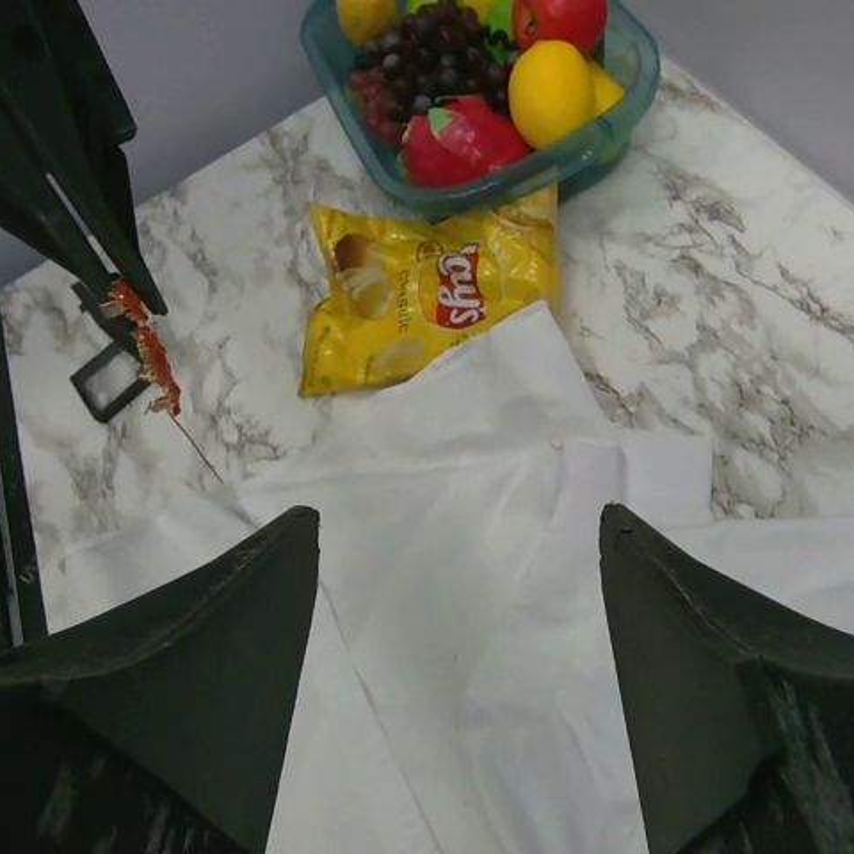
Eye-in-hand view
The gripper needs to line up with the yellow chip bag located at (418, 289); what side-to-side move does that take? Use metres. left 0.045
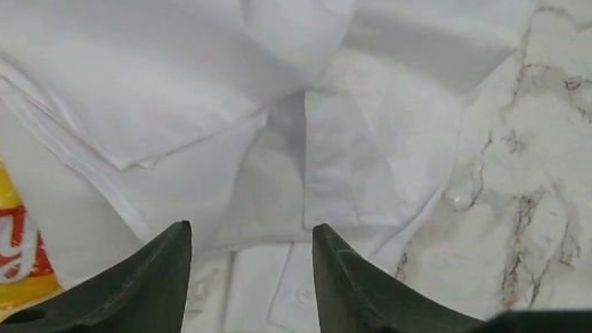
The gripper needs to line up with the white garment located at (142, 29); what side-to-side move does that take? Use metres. left 0.057
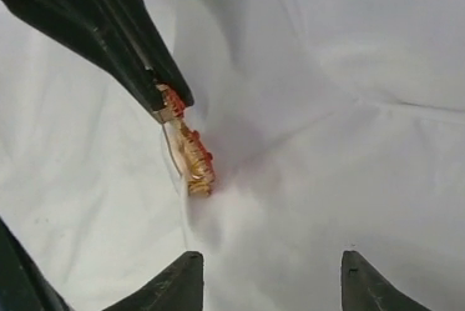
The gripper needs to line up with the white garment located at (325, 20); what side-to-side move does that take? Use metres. right 0.024
